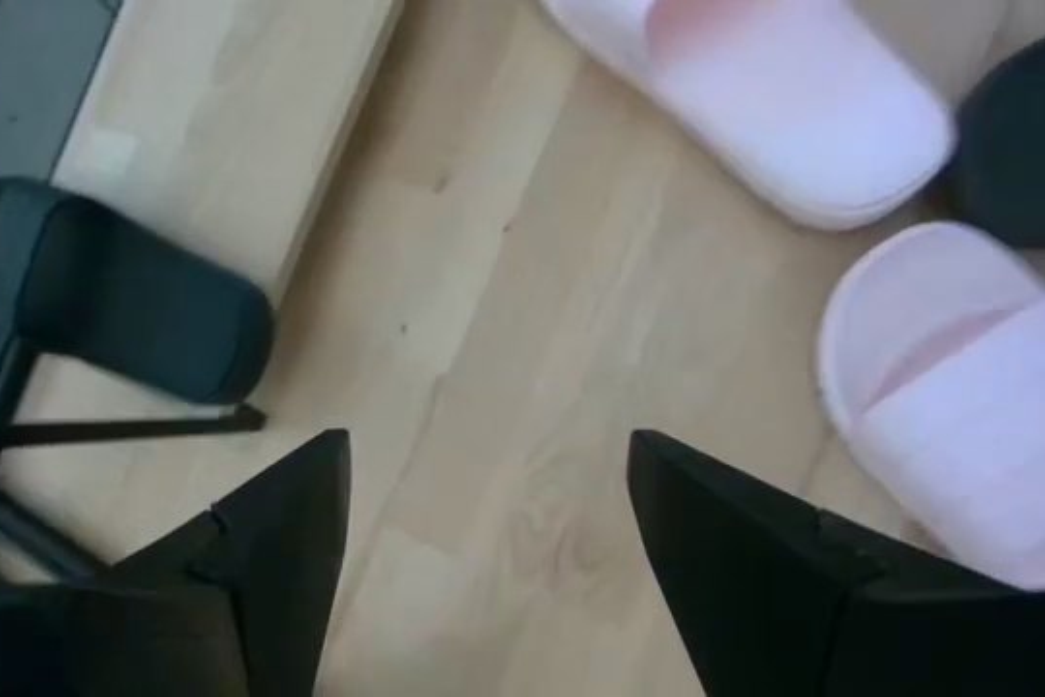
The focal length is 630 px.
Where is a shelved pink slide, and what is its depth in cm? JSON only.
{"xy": [776, 78], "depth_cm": 31.3}
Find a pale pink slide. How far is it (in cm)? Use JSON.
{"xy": [935, 341], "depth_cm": 27.5}
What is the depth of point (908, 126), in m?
0.29
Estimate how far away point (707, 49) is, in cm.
31.6
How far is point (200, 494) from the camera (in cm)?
41.2
